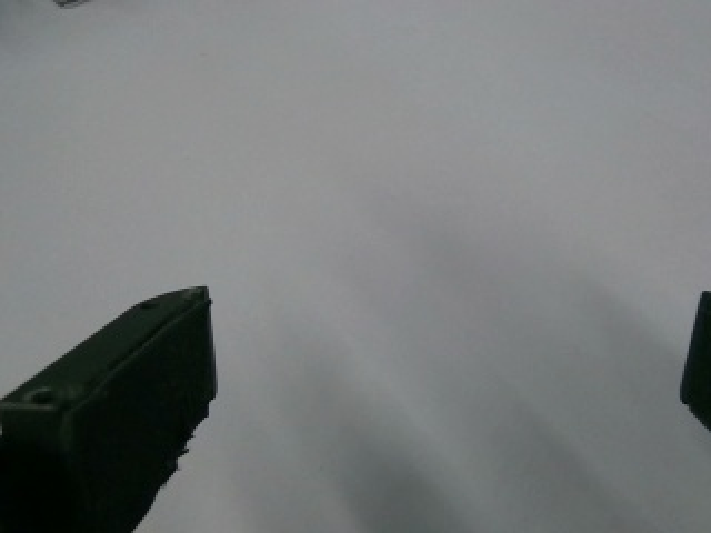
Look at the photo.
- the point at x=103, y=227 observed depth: 19.0 cm
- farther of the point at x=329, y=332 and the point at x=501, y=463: the point at x=329, y=332
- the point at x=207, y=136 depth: 21.1 cm
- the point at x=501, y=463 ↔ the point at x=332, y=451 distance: 4.4 cm
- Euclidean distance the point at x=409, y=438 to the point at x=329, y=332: 4.1 cm
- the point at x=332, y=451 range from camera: 13.0 cm
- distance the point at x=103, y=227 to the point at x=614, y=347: 18.2 cm
